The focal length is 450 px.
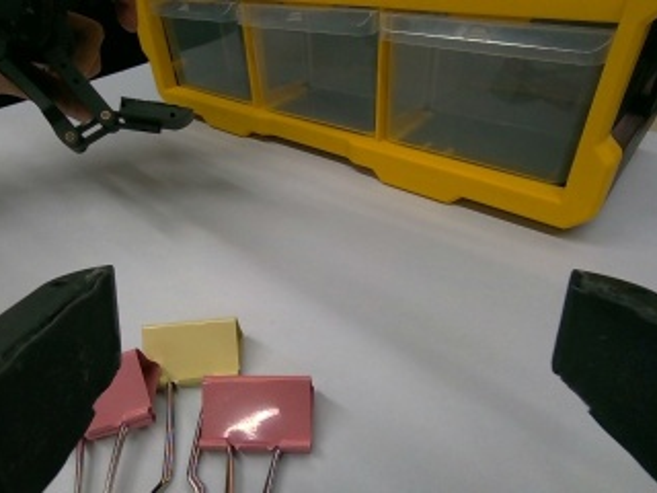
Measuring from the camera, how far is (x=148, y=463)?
0.524ft

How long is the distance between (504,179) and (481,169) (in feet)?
0.051

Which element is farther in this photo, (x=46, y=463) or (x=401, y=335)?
(x=401, y=335)

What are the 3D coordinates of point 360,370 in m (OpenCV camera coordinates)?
(0.013, 0.052, 0.190)

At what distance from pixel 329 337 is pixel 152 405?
0.080 m

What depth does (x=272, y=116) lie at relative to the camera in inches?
14.12

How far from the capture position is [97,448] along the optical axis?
16.4 centimetres

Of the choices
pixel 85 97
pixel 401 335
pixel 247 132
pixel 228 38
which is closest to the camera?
pixel 401 335

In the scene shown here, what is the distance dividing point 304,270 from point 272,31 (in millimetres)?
188

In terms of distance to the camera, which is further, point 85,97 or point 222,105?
point 222,105

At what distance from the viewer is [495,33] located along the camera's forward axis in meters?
0.224

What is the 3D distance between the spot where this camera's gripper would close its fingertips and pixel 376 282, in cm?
12.3

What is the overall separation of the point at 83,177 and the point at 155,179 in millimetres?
65

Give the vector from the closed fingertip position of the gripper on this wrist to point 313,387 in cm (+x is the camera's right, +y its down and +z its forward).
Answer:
(-0.6, 5.1, 7.1)

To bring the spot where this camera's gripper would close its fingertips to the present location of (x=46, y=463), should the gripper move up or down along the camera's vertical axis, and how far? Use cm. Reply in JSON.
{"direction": "down", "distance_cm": 2.7}

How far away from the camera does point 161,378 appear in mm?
182

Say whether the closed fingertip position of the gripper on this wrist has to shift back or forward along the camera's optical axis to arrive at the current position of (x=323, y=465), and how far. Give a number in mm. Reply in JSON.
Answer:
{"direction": "forward", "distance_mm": 46}

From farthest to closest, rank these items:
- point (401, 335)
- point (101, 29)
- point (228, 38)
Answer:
1. point (228, 38)
2. point (101, 29)
3. point (401, 335)

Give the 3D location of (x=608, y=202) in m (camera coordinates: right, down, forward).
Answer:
(0.167, -0.026, 0.280)

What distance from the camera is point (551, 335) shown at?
0.661ft

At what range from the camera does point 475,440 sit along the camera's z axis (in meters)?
0.164

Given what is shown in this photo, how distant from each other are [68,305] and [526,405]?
165mm

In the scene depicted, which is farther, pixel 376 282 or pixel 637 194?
pixel 637 194

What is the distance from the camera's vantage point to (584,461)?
15.8 cm

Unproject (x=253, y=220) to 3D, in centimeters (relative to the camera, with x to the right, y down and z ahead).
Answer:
(-4.8, -1.6, 28.2)

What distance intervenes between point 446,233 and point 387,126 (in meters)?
0.086

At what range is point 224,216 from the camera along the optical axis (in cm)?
28.7
